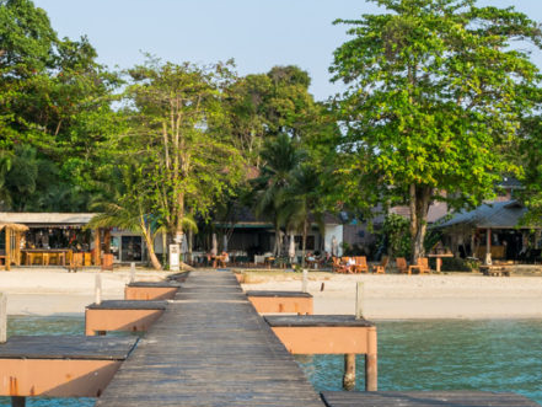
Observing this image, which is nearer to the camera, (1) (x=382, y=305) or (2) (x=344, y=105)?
(1) (x=382, y=305)

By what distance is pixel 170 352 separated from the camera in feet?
26.2

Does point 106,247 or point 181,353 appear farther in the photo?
point 106,247

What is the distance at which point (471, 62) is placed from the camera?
3344cm

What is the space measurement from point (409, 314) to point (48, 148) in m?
26.6

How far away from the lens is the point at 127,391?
19.9ft

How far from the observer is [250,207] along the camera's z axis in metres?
41.2

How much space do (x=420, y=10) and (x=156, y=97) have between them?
11.5 metres

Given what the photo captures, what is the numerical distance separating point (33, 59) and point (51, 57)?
2.41 meters

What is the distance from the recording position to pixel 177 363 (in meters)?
7.34

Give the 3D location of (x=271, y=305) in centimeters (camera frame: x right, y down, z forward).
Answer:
(-1, 173, 1372)

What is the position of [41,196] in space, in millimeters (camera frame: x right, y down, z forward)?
(-12100, -386, 41696)

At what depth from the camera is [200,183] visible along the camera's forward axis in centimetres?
3242

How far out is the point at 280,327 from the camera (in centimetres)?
977

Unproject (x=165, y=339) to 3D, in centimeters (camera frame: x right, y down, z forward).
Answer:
(-117, 151, 884)

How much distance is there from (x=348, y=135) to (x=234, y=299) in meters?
20.6

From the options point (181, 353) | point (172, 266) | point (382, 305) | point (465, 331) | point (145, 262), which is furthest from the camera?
point (145, 262)

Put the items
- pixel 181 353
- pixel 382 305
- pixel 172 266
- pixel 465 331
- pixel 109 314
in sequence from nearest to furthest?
pixel 181 353 → pixel 109 314 → pixel 465 331 → pixel 382 305 → pixel 172 266

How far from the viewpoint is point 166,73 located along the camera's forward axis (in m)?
31.8

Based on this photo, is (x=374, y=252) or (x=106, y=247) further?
(x=374, y=252)

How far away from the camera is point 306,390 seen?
6220 millimetres

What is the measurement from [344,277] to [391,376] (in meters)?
17.3

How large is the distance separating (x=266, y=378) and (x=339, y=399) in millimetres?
975
